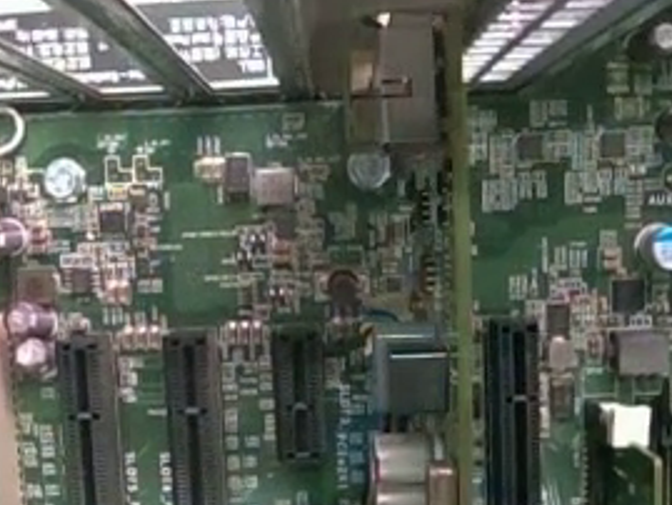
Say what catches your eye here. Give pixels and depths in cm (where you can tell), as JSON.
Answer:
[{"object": "green motherboard", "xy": [156, 223], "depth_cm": 19.0}, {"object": "gpu", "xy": [453, 473]}]

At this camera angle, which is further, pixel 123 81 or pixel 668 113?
pixel 668 113

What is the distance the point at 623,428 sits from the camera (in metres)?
0.17

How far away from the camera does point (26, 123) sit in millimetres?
189

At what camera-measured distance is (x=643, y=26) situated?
0.589ft

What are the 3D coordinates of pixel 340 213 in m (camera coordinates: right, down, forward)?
(0.001, -0.007, 0.190)

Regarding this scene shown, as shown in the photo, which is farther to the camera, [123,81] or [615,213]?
[615,213]

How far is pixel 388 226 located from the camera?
19.1 centimetres

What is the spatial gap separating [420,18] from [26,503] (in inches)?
4.91

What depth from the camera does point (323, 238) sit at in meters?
0.19

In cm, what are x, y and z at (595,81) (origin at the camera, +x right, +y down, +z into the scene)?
(4.9, -3.2, 19.0)

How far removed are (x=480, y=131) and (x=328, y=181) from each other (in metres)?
0.03

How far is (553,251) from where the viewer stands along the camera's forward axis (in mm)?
191

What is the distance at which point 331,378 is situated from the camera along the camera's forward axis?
7.52 inches

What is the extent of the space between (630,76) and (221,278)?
0.09 m

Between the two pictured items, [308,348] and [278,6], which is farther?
[308,348]

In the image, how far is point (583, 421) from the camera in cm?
19.1
